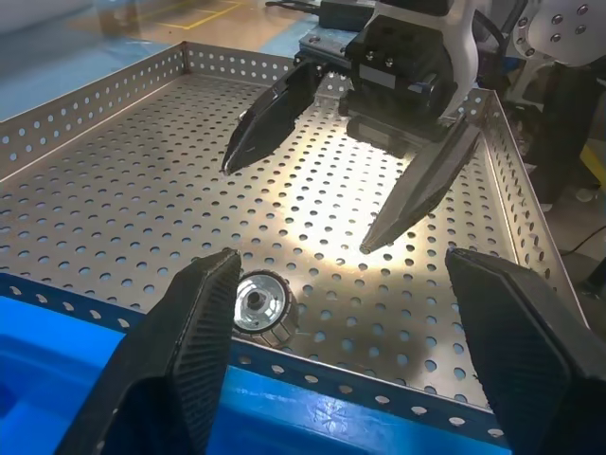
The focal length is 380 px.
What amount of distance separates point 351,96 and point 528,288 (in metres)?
0.15

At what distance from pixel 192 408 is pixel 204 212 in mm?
221

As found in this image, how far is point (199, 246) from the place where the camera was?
0.25 metres

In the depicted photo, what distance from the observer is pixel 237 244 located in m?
0.25

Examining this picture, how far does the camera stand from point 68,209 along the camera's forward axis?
27.1 cm

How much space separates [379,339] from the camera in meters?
0.20

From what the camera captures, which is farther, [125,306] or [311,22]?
[311,22]

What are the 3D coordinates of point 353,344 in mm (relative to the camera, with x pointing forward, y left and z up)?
(197, -28, -61)

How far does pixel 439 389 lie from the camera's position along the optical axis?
17.7cm

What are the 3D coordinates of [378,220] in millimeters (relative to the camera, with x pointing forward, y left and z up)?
(151, -31, 4)

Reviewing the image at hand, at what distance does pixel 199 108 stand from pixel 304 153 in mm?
147

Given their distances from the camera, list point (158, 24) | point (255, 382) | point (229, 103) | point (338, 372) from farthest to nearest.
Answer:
1. point (158, 24)
2. point (229, 103)
3. point (338, 372)
4. point (255, 382)

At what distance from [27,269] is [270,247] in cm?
14.9

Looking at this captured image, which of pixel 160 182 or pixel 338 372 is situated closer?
pixel 338 372

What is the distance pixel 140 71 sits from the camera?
423 mm

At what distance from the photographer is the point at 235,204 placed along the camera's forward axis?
0.29 m

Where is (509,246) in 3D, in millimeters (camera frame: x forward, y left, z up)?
(269, -153, -12)

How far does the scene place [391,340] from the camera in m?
0.20

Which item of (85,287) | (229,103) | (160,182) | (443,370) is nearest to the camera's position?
(443,370)

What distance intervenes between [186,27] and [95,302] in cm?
67.3

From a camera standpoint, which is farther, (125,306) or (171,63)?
(171,63)

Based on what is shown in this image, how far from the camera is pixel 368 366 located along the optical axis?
0.19m

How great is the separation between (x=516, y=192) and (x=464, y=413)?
215mm
